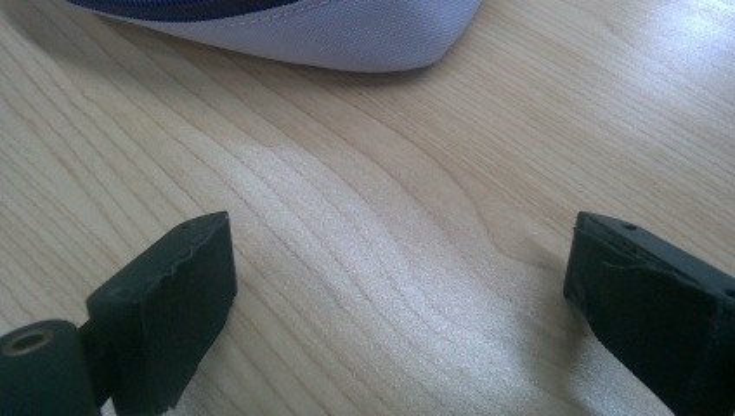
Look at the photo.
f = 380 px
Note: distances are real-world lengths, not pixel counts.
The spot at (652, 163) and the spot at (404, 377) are 10.1 centimeters apart.
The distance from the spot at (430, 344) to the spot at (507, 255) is 3.2 centimeters.
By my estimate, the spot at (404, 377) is 8.9 centimeters from the camera.
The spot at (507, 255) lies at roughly 10.3 centimeters from the camera.
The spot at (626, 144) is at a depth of 12.0 centimeters.
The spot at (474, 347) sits 9.2 centimeters from the camera.
